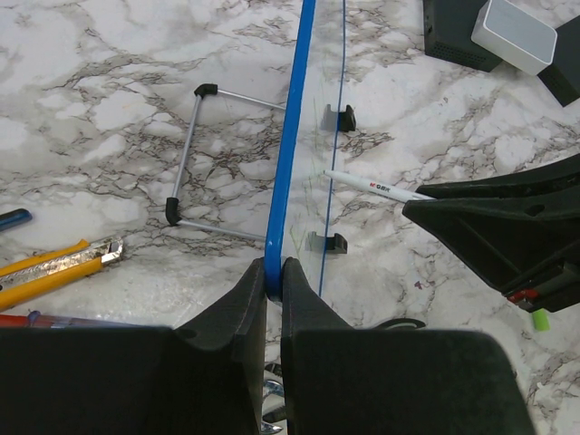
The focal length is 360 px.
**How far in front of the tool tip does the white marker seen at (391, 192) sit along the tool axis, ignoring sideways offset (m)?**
0.095 m

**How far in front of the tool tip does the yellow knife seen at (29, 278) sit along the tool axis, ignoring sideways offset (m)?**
0.064 m

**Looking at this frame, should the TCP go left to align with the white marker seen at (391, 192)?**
no

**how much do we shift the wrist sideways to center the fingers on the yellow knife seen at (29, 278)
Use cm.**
left by 20.3 cm

